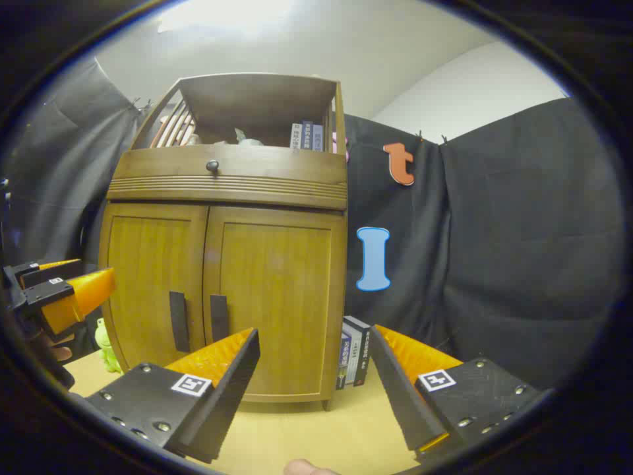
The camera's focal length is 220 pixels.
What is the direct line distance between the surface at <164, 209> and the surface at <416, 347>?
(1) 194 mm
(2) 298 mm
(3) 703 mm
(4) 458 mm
4
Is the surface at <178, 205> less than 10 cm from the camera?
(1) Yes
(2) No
2
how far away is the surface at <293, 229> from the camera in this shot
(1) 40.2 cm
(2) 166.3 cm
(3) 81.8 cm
1
